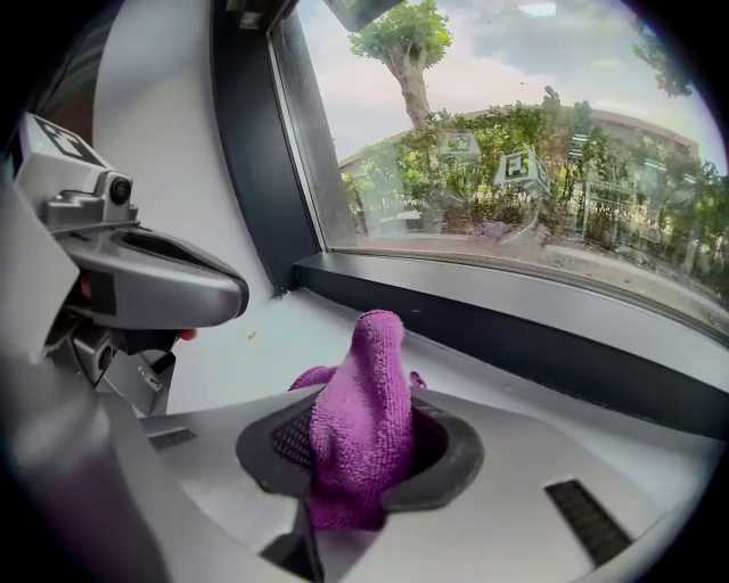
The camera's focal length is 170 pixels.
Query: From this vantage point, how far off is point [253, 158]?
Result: approximately 213 millimetres
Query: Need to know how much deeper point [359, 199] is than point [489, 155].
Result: approximately 143 millimetres
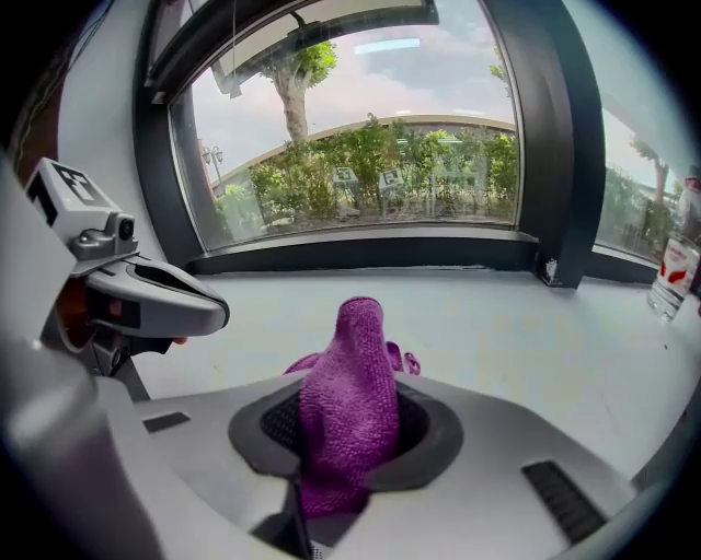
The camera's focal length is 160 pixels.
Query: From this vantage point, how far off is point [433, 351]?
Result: approximately 126 millimetres
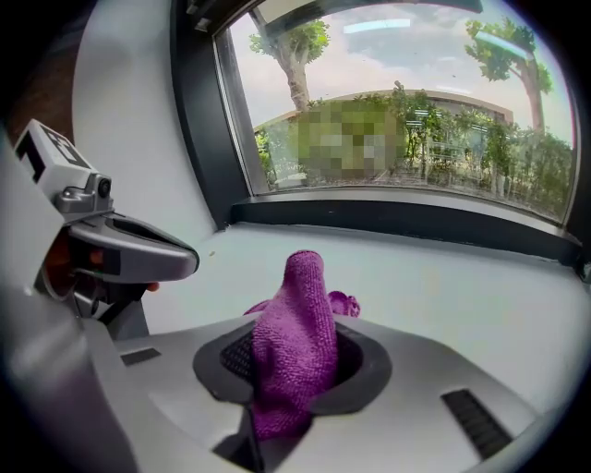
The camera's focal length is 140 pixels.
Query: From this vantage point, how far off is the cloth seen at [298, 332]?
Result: approximately 65 millimetres
